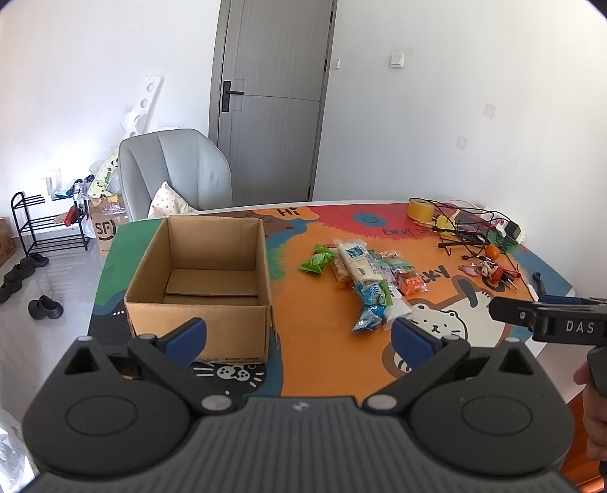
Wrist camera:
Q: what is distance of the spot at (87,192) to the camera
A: Approximately 53.5 in.
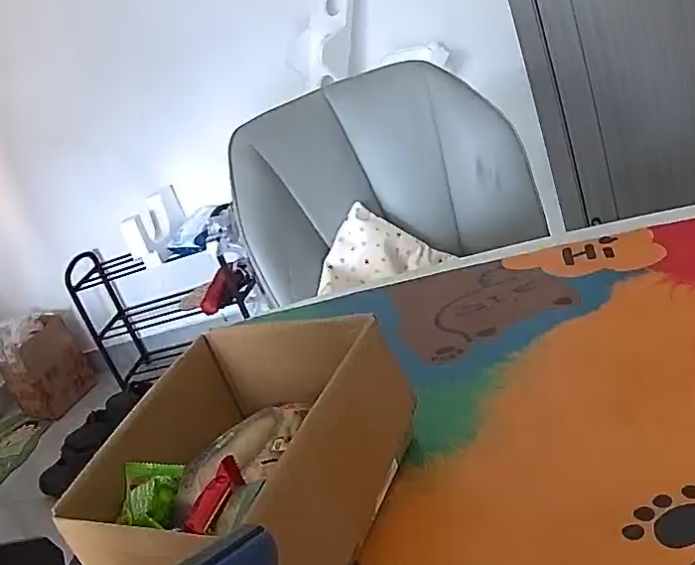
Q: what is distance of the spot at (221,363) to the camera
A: Approximately 22.6 in.
